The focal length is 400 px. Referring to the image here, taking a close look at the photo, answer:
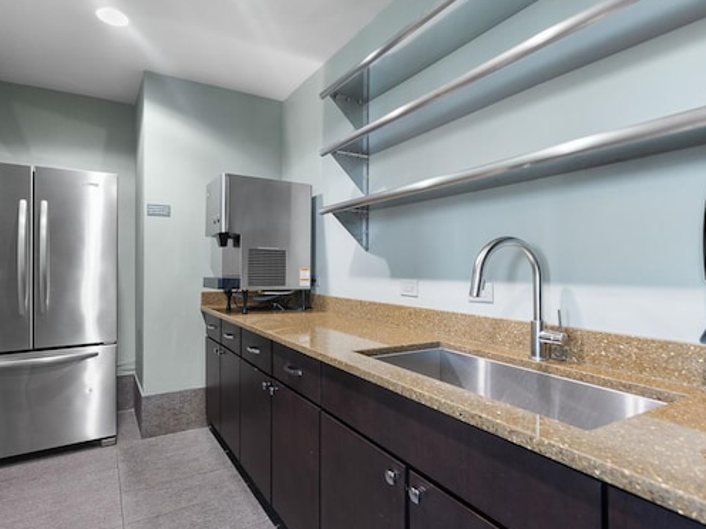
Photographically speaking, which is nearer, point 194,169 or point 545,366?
point 545,366

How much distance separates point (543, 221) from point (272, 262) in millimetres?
1650

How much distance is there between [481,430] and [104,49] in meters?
2.93

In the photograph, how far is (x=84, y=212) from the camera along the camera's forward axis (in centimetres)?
243

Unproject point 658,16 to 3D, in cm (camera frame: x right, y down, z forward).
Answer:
(77, -63, 107)

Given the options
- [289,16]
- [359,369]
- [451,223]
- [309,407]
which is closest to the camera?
[359,369]

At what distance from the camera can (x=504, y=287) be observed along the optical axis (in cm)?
154

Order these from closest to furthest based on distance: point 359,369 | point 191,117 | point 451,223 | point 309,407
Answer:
point 359,369, point 309,407, point 451,223, point 191,117

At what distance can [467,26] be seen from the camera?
1.57 metres

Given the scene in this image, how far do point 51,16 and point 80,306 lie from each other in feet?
5.50

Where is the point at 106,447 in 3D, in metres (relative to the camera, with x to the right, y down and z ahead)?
(-1.63, 1.20, 2.51)

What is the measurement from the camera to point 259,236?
253cm

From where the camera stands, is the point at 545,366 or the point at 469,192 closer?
the point at 545,366

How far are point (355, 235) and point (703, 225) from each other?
150cm

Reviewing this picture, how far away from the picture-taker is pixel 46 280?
2.31m

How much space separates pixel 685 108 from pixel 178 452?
9.37 ft

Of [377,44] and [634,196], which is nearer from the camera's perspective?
[634,196]

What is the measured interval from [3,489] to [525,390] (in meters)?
2.62

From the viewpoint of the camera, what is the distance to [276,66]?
8.81ft

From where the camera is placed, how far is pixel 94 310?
2460mm

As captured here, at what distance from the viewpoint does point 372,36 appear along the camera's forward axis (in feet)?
7.27

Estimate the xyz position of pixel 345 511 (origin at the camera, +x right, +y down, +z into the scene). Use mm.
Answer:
(-29, 761, 1240)

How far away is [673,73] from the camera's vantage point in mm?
1102
